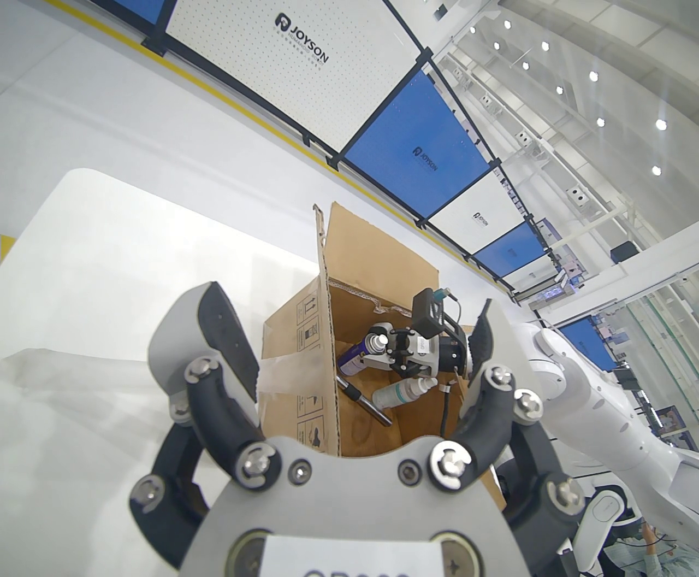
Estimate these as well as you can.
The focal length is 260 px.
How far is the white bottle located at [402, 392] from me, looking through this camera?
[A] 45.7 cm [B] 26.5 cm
A
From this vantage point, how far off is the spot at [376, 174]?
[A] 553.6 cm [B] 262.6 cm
B
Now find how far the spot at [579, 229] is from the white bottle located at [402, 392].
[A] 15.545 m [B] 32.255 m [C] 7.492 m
C
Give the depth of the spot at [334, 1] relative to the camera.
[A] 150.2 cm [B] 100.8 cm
A
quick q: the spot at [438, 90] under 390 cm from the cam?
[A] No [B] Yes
B
